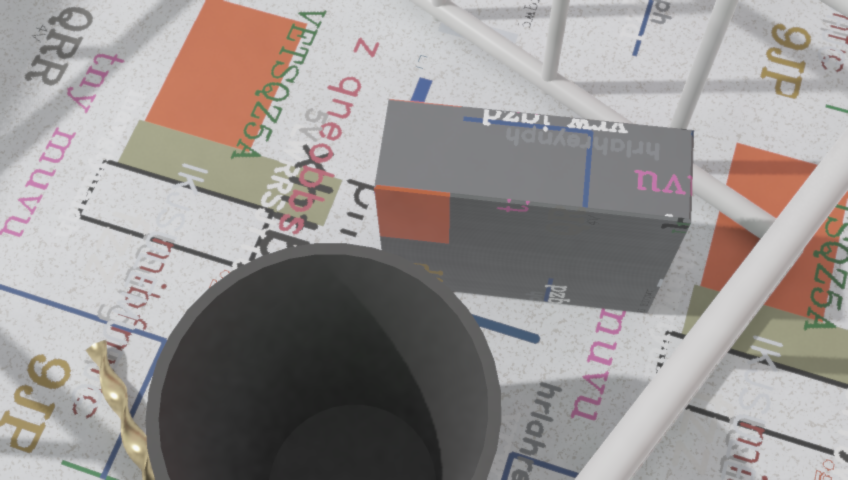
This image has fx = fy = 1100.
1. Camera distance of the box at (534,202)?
Estimated at 29.5 centimetres.
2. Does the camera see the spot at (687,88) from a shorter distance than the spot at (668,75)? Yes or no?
Yes.
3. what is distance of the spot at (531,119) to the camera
Close to 30.5 centimetres.
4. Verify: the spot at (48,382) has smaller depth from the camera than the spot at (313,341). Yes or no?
No.
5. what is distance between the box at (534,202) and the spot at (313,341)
Around 7.1 centimetres.
